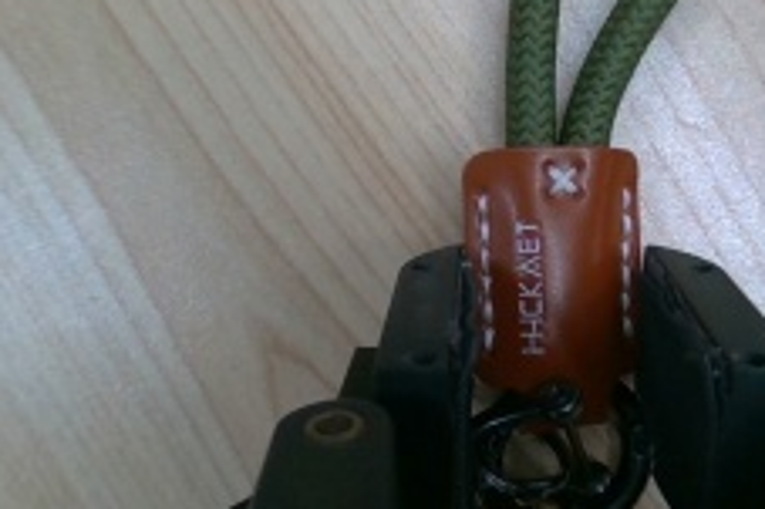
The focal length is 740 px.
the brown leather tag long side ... 27 millimetres
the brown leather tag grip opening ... 19 millimetres
